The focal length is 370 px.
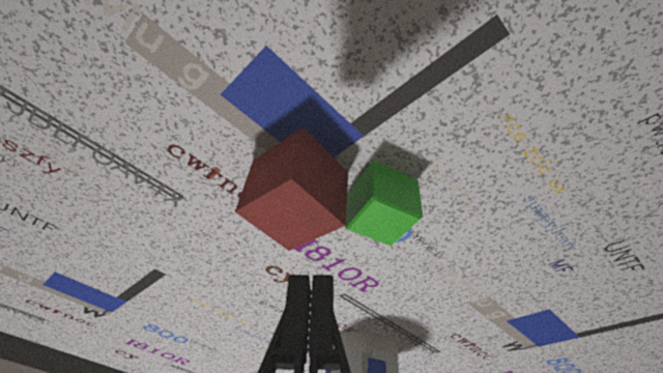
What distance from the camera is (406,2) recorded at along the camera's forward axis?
13.8 cm

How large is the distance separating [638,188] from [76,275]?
0.40 m

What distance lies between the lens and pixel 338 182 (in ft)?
0.61

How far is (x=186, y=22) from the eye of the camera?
14.9cm

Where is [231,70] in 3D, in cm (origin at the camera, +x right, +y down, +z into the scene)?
(-4.4, -5.1, 16.3)

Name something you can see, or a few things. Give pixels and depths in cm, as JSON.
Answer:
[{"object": "block", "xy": [295, 192], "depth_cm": 16.0}, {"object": "cube", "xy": [383, 204], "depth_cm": 17.4}]

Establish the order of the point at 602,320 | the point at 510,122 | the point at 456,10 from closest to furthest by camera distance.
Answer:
the point at 456,10
the point at 510,122
the point at 602,320

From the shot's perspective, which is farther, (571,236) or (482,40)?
(571,236)

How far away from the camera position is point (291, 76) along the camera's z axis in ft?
0.53

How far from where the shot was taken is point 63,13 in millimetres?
151

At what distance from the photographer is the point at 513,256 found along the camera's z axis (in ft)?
0.79

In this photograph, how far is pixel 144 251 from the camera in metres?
0.27

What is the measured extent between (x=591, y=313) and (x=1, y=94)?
0.40m

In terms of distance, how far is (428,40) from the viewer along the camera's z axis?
14.7 cm

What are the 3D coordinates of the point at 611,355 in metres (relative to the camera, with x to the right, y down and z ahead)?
(0.254, 0.153, 0.333)

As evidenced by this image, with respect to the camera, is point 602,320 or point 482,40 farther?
point 602,320

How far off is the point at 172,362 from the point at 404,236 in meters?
0.35

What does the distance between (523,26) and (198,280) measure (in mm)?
273
